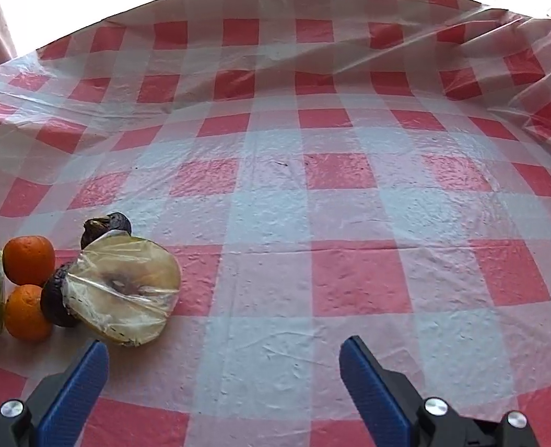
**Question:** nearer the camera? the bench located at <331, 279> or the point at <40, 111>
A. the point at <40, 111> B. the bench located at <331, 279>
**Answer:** B

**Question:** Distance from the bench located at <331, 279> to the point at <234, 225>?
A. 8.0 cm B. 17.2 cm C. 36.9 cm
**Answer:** A

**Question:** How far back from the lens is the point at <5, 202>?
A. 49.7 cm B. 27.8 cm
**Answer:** B

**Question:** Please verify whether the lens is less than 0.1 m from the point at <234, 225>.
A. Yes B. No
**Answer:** B

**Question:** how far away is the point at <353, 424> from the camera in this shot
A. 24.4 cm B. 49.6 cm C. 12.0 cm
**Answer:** C

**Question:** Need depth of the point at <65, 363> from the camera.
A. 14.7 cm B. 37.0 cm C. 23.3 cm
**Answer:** A

